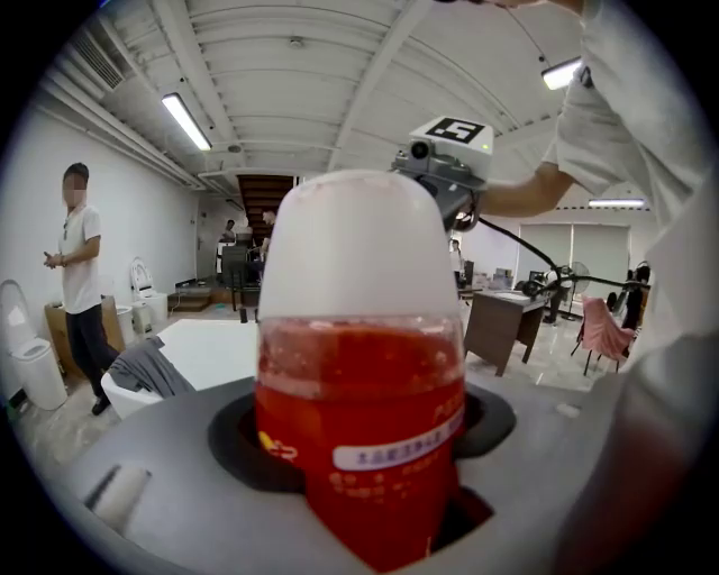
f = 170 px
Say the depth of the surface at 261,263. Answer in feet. approximately 9.0 ft
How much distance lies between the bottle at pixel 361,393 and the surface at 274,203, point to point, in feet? approximately 15.5 ft
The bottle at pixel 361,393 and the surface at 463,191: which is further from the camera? the surface at 463,191
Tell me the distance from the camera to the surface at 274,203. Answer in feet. approximately 12.1 ft
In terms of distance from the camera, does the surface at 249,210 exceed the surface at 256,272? yes
